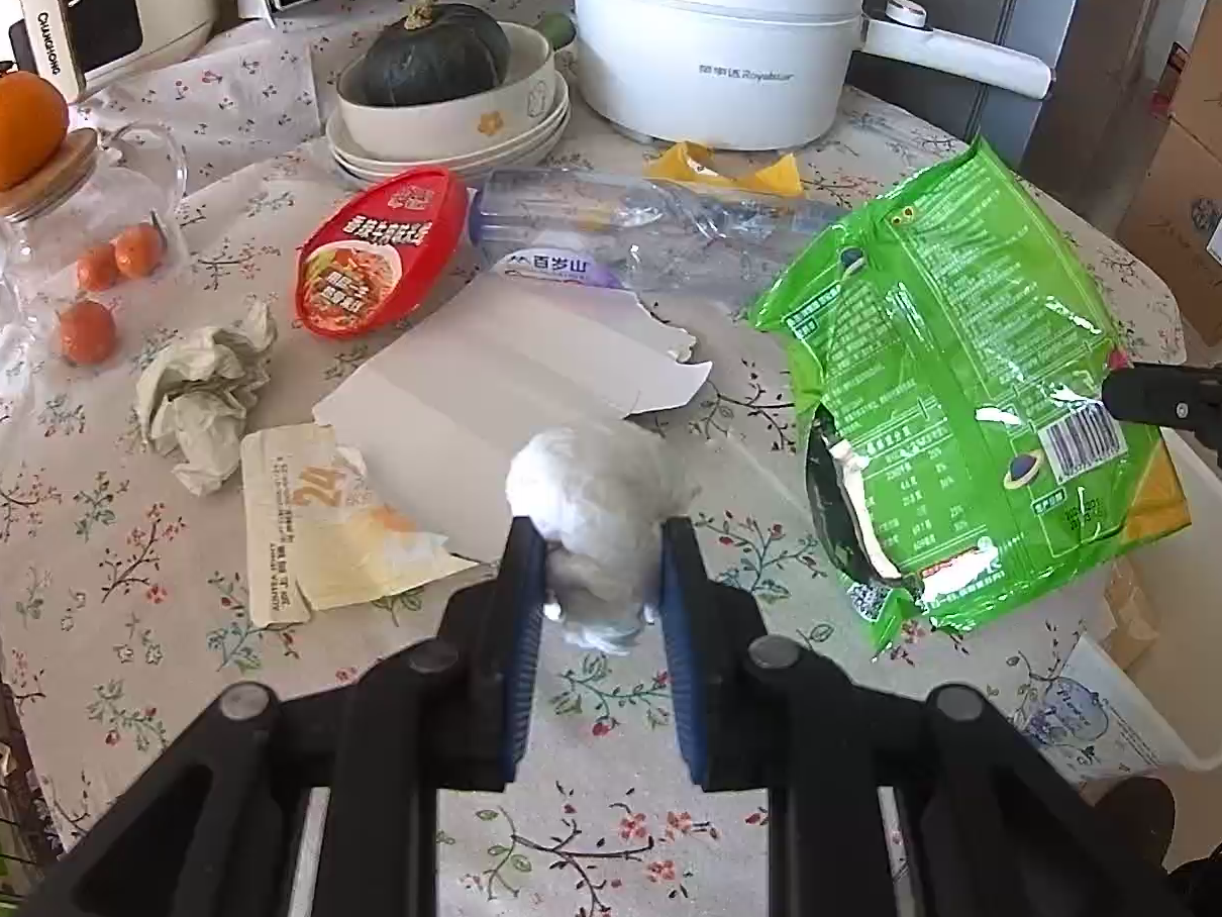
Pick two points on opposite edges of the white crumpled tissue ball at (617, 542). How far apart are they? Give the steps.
True span ~ 3.7 cm
Edges: (571, 427), (645, 609)
Apparent span = sqrt((645 - 571)**2 + (609 - 427)**2) = 196 px
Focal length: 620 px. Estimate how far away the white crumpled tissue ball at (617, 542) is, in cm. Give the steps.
Depth = focal length * true span / apparent span = 620 * 3.7 / 196 = 11.7 cm
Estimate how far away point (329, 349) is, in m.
0.313
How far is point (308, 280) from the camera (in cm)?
32.8
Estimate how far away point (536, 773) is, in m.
0.188
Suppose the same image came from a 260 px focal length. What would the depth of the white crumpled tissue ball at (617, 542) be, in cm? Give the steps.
Depth = focal length * true span / apparent span = 260 * 3.7 / 196 = 4.9 cm
